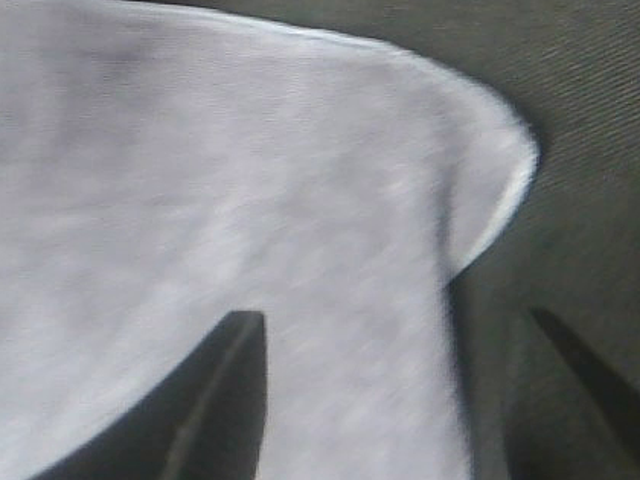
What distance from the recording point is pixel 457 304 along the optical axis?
0.26 metres

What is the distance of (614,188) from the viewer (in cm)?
24.8

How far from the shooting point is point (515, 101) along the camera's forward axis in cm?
25.5

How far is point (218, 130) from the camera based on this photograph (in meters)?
0.28

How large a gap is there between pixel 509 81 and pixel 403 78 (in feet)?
0.12

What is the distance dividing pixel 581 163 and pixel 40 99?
0.666 ft

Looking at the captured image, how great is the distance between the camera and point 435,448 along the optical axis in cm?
26.0

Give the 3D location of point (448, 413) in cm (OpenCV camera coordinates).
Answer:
(4.3, 5.8, 25.9)

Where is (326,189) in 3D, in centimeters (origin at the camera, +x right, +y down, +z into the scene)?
(0.2, -1.8, 27.3)

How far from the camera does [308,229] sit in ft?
0.90

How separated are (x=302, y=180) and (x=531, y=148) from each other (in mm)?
82

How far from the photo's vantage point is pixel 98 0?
29.5 cm

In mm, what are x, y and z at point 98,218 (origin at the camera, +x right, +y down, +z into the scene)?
(-82, -9, 294)

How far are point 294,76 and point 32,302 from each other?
129 mm

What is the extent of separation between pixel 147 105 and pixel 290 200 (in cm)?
6.7

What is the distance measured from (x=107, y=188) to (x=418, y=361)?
132 millimetres

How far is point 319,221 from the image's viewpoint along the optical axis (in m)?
0.27

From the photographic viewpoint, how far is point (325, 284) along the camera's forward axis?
0.27 meters
